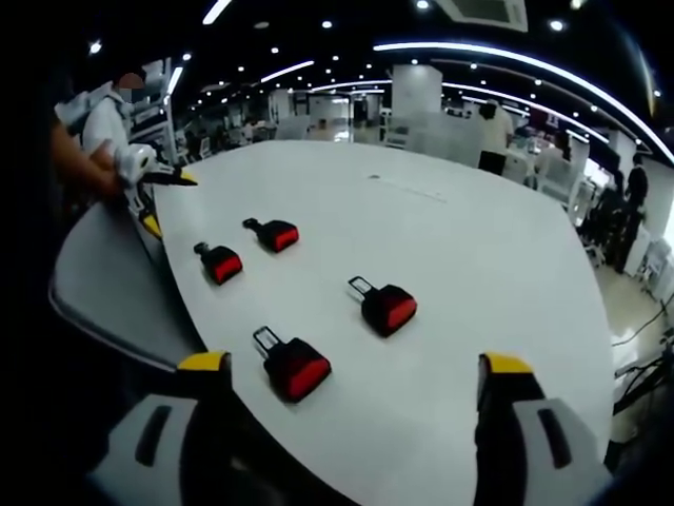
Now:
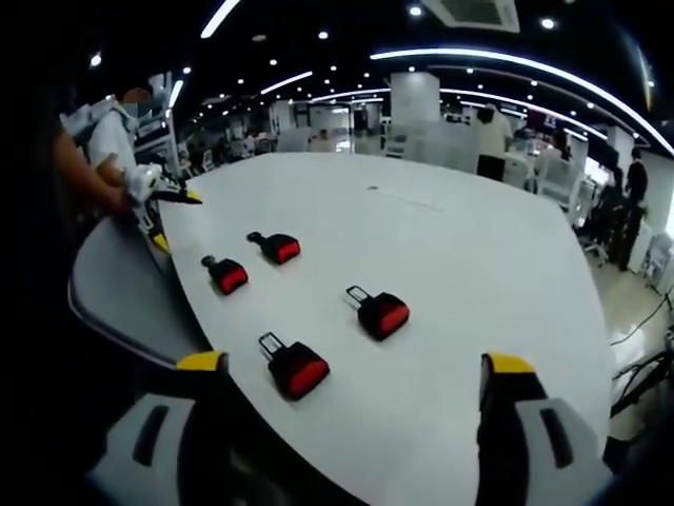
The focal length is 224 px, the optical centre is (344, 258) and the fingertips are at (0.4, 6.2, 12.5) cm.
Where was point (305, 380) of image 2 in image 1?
[305, 380]
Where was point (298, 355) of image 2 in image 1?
[297, 353]
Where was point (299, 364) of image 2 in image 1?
[298, 362]
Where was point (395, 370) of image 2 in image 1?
[401, 369]
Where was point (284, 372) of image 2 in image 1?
[282, 372]
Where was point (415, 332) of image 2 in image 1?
[421, 327]
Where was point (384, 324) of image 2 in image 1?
[391, 318]
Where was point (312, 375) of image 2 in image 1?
[312, 375]
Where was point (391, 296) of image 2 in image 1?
[397, 289]
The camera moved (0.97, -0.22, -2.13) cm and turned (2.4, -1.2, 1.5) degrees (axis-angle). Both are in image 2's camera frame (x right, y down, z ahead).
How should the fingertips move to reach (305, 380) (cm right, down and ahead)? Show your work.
Match in image 1: (305, 380)
Lens distortion: large, but it has little effect on this depth
With the camera's turn undone = (305, 380) rotated by (-2.4, 1.2, -1.5) degrees = (312, 393)
Parallax in y = 393 - 380 = 13 px
Pixels from centre = 393 - 258 = 135 px
Depth = (focal length * move down - pixels from centre * move ahead) / parallax = (224 * (-0.22) - 135 * (-2.13)) / 13 = (-49.28 - (-287.55)) / 13 = 238.27 / 13 = 18.3 cm
Right of the camera: about -3.6 cm
Down from the camera: about 11.1 cm
Offset = (right, down, depth) - fingertips = (-3.6, 11.1, 18.3) - (0.4, 6.2, 12.5) = (-4.0, 4.9, 5.8) cm
Between the fingers? no
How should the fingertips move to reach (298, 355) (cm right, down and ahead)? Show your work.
Match in image 1: (297, 353)
Lens distortion: too large to triangulate
Depth: about 20.6 cm
Right of the camera: about -4.6 cm
Down from the camera: about 9.7 cm
Offset = (right, down, depth) - fingertips = (-4.6, 9.7, 20.6) - (0.4, 6.2, 12.5) = (-5.0, 3.5, 8.1) cm
Between the fingers? no
